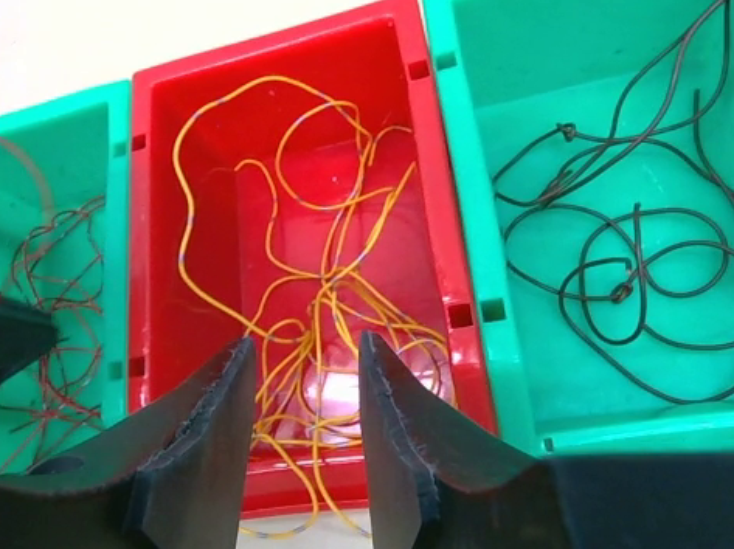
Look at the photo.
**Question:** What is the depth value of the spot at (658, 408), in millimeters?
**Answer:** 231 mm

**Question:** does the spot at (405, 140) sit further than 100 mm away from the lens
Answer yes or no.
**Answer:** yes

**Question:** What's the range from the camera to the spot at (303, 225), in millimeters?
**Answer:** 290 mm

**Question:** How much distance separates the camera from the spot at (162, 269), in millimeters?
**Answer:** 226 mm

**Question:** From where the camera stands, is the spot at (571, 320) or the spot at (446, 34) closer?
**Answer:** the spot at (446, 34)

